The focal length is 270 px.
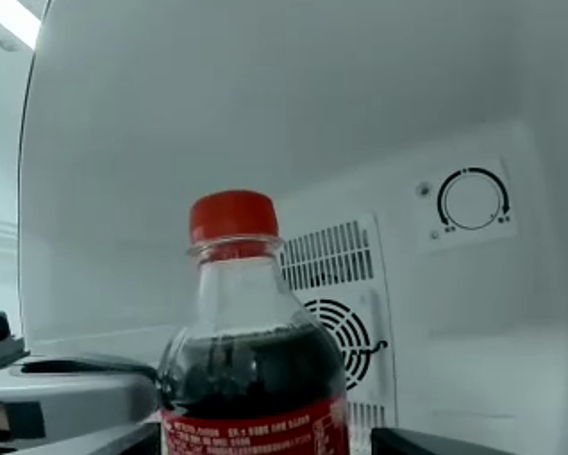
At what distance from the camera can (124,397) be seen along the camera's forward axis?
0.088 meters

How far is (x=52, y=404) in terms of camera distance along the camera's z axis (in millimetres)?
68

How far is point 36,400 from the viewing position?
6.5 centimetres

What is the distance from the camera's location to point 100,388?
8.4 cm

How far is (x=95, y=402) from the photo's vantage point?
0.261ft
